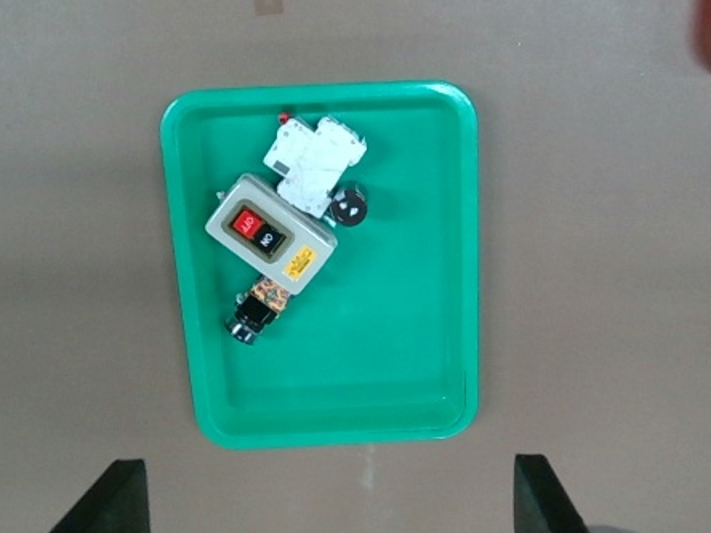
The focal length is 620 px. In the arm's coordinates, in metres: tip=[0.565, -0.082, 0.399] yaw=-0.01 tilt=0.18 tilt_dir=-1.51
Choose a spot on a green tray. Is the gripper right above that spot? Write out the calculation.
Green tray: at (370, 356)
Where the gripper would land: (354, 194)
Offset right in the picture: about 0.011 m
Offset up in the picture: about -0.167 m
Picture right, in the arm's axes = (cos(yaw), sin(yaw)) = (cos(-0.01), sin(-0.01)) = (1.000, -0.010)
Picture up, in the arm's axes = (-sin(yaw), cos(yaw)) = (0.010, 1.000)
Move = offset right * picture right + offset up * picture up = 0.011 * (1.000, -0.010) + (-0.167) * (0.010, 1.000) = (0.009, -0.167) m
Target = tip + move = (0.565, -0.082) + (0.009, -0.167) = (0.574, -0.249) m
Length of the move = sqrt(0.009^2 + (-0.167)^2) = 0.167 m
Lined up (within 0.02 m)? 0.167 >= 0.02, so no
